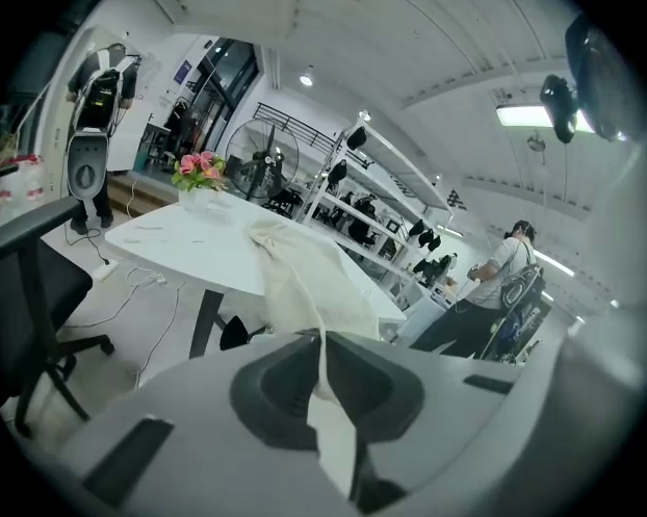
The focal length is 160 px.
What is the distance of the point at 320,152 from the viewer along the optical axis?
612.6 centimetres

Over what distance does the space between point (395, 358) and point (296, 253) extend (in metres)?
0.384

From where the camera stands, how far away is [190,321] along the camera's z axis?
0.741 metres

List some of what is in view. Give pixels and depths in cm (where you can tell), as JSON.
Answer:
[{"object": "cloth", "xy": [312, 280], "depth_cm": 35.8}, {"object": "fan", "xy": [261, 161], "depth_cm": 128.3}, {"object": "person", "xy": [503, 276]}]

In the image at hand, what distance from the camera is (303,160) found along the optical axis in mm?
6109

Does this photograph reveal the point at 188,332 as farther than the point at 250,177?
No

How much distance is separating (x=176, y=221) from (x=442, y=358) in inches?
17.43

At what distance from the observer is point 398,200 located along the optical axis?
68.65 inches

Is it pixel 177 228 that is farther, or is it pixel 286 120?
pixel 286 120

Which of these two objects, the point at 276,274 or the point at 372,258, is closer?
the point at 276,274

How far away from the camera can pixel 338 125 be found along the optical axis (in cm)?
558.0

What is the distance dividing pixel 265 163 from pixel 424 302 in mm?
2057

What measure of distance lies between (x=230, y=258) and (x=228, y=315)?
3.284 ft

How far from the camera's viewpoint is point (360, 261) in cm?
320.8

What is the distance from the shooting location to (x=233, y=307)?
109.7 cm

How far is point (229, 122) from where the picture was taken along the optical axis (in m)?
4.134

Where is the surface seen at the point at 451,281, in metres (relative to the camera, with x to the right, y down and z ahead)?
(2.512, 0.454, 2.576)

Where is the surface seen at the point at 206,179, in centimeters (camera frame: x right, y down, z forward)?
(-27.5, -18.6, 29.4)
